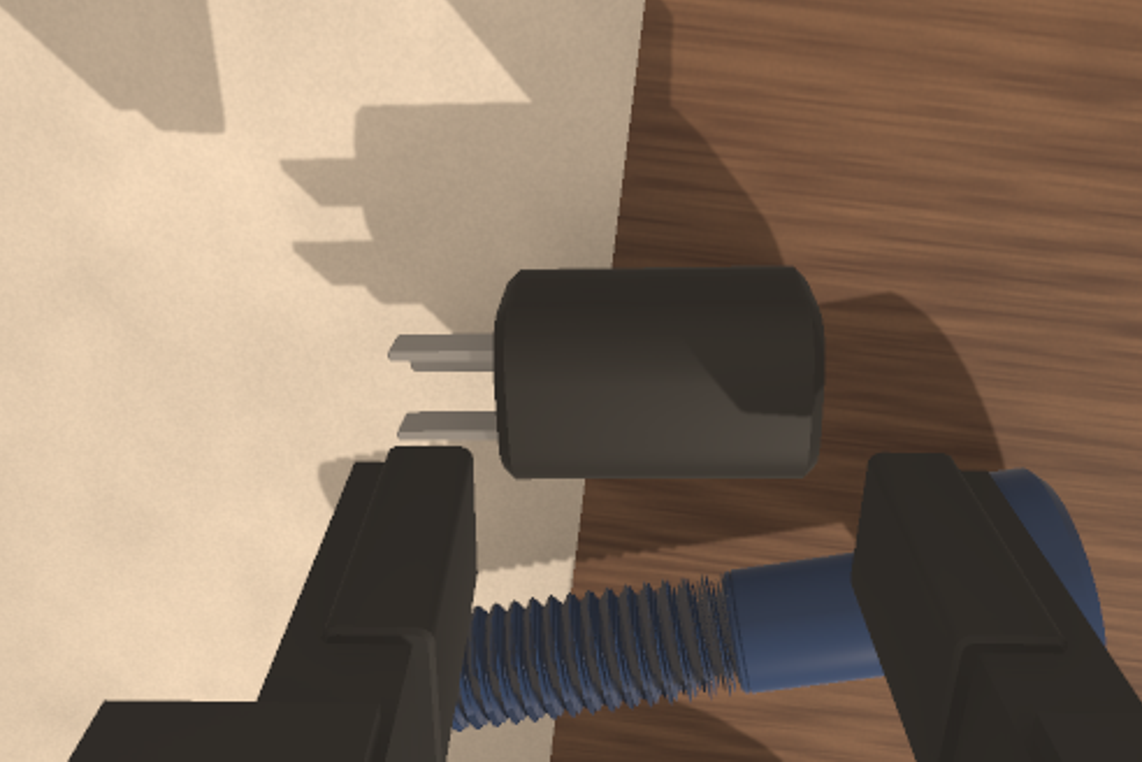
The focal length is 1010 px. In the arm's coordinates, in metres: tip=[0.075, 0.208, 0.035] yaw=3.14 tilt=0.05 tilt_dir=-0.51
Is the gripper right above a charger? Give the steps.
Charger: at (641, 375)
Where the gripper would land: (663, 446)
Gap right in the picture: about -0.003 m
Gap up in the picture: about 0.011 m
Picture right, in the arm's axes = (cos(yaw), sin(yaw)) = (cos(3.14), sin(3.14)) = (-1.000, 0.002)
Picture up, in the arm's axes = (-sin(yaw), cos(yaw)) = (-0.002, -1.000)
Move = gap right * picture right + gap up * picture up = -0.003 * (-1.000, 0.002) + 0.011 * (-0.002, -1.000) = (0.003, -0.011) m
Target = tip + move = (0.075, 0.208) + (0.003, -0.011) = (0.078, 0.197) m
Length of the move = sqrt(0.003^2 + (-0.011)^2) = 0.011 m
Lined up (within 0.02 m)? 0.011 < 0.02, so yes
